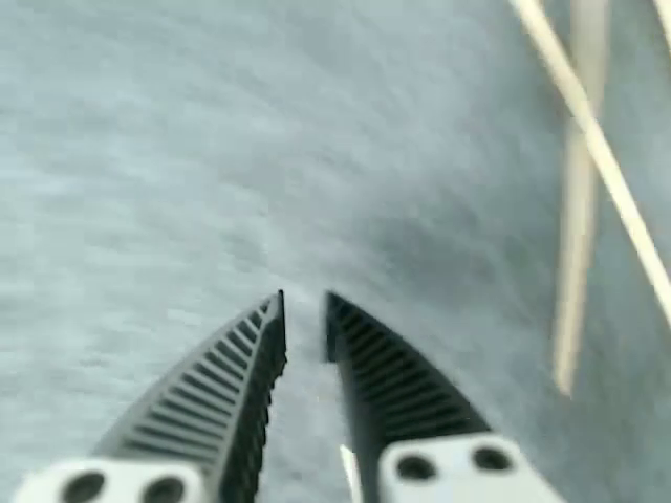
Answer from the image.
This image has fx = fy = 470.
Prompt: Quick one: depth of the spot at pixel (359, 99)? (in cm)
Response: The depth is 17.5 cm.

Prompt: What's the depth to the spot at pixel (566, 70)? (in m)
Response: Approximately 0.172 m.

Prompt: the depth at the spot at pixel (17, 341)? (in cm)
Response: About 19.3 cm from the camera.

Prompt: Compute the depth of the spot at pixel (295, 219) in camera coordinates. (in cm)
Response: Around 18.3 cm.

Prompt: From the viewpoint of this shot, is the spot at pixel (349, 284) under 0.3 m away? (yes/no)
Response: yes

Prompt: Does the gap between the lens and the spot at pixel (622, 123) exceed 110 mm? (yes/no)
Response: yes

